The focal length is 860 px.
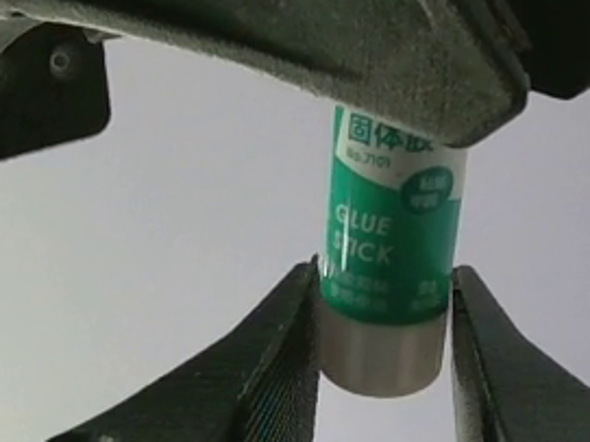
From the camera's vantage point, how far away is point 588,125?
0.73 meters

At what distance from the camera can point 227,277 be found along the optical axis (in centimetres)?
82.5

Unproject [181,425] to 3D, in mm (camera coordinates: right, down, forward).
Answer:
(-11, 20, 85)

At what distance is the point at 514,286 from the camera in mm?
788

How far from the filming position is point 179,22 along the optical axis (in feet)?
0.40

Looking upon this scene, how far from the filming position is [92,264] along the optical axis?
2.840ft

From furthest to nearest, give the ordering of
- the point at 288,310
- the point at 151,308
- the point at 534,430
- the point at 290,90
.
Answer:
the point at 151,308
the point at 290,90
the point at 288,310
the point at 534,430

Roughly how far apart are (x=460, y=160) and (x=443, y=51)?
24 millimetres

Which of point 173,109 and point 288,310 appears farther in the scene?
point 173,109

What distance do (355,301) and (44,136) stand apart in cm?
12.6

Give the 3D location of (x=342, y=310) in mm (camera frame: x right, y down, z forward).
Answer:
(7, 13, 126)

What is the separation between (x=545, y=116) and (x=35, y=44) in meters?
0.60

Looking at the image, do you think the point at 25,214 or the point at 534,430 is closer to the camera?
the point at 534,430

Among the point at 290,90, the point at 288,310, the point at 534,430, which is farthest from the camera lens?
the point at 290,90

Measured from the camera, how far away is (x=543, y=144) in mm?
745

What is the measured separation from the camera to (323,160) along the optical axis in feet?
2.50

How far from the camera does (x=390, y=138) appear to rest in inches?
4.43

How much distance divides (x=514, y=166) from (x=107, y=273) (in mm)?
404

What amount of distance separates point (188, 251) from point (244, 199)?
0.08m

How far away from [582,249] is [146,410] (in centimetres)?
72.2

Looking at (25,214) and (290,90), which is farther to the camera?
(25,214)

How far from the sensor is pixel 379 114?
0.10 metres

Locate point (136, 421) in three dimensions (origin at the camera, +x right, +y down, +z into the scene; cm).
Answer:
(-1.5, 1.9, 8.8)
